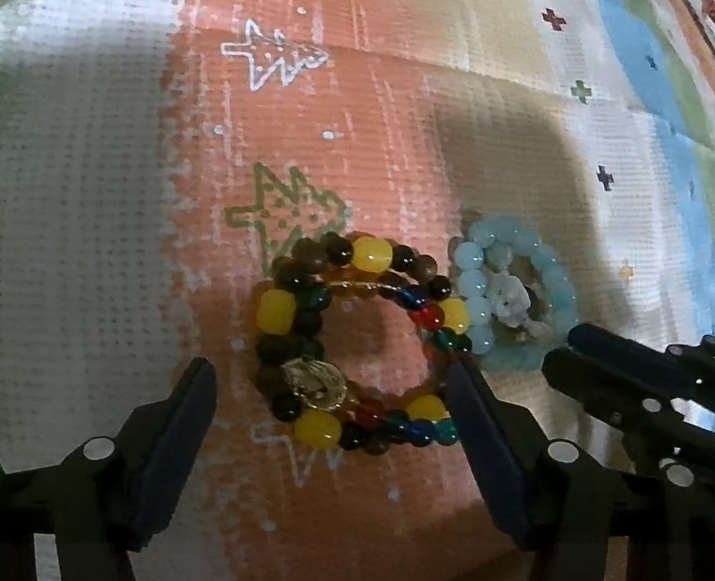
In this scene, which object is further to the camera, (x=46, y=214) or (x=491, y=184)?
(x=491, y=184)

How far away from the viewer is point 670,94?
29.8 centimetres

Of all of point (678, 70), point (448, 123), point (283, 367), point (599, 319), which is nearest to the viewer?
point (283, 367)

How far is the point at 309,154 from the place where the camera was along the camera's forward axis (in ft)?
0.49

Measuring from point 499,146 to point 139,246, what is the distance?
160 mm

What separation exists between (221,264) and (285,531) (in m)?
0.09

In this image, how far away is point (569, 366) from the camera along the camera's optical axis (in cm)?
14.7

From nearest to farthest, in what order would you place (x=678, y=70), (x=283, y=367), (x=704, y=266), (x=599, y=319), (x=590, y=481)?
(x=590, y=481) < (x=283, y=367) < (x=599, y=319) < (x=704, y=266) < (x=678, y=70)

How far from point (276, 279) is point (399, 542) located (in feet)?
0.34

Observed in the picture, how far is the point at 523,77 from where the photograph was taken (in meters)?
0.21

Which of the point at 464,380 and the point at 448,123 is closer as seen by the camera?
the point at 464,380

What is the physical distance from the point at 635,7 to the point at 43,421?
0.59 m

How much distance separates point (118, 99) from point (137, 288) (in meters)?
0.07

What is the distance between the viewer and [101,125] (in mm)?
120

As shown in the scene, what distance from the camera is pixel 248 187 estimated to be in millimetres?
139

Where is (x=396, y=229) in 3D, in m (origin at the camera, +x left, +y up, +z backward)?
(-0.014, 0.022, -0.158)

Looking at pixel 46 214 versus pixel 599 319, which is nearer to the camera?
pixel 46 214

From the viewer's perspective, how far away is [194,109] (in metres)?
0.14

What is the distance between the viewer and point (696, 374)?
0.439 feet

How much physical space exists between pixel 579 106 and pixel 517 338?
15.7 centimetres

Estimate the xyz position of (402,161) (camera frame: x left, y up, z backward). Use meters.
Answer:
(-0.018, 0.050, -0.164)

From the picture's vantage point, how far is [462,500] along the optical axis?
0.15 meters

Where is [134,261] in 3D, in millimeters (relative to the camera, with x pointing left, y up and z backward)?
(68, 8, -121)
